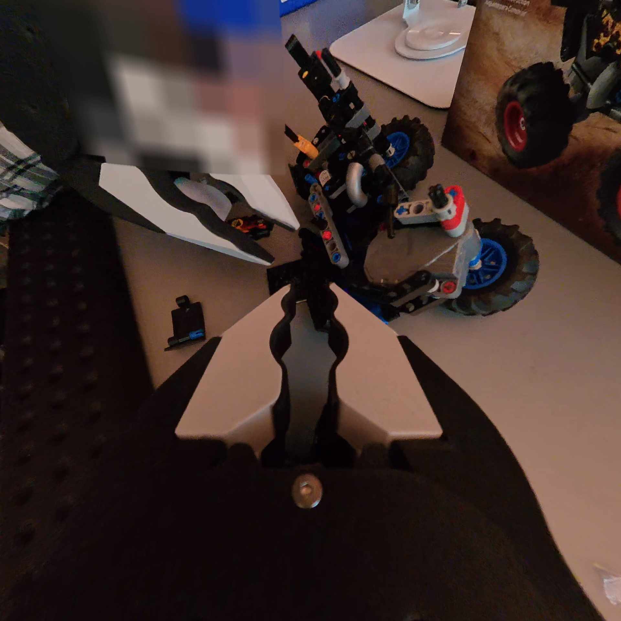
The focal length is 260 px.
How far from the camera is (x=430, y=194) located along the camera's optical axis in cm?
10.5

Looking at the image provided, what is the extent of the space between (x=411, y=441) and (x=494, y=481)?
0.056 feet

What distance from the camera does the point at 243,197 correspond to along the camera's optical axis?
0.451ft

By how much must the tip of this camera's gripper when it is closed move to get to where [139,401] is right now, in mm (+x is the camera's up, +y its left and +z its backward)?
(-75, 113, -20)

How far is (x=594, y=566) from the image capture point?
113 millimetres

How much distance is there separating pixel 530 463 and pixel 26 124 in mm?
304

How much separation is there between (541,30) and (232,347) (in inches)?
9.07

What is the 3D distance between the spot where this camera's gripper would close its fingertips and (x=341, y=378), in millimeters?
83

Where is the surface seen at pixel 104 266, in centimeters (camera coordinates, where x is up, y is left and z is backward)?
(3.9, 18.2, -23.1)

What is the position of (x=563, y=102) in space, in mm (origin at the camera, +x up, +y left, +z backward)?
(119, -144, -149)

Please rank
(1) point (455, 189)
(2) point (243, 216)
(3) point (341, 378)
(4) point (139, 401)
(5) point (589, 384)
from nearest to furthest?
(3) point (341, 378)
(1) point (455, 189)
(5) point (589, 384)
(4) point (139, 401)
(2) point (243, 216)

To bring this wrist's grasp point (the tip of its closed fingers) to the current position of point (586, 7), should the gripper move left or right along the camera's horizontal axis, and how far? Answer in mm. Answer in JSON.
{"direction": "right", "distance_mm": 131}

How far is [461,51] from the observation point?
0.288 meters

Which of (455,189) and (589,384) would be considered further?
(589,384)

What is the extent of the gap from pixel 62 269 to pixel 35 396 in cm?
11.1

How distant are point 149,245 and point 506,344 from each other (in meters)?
0.302

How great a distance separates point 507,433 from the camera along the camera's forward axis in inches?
5.48

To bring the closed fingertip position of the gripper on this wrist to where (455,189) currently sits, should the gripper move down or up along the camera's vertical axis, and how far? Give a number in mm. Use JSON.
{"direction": "up", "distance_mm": 35}

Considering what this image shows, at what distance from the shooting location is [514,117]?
0.174 m

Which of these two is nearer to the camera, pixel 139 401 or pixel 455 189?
pixel 455 189

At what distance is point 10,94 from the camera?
123 millimetres

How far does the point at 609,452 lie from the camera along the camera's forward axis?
12.8 cm

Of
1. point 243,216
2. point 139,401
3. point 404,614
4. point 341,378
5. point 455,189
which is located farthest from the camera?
point 243,216

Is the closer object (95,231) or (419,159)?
(419,159)

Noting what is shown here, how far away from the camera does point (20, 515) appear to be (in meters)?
0.147

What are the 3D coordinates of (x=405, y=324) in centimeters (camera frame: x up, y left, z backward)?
(-0.9, -6.3, -17.5)
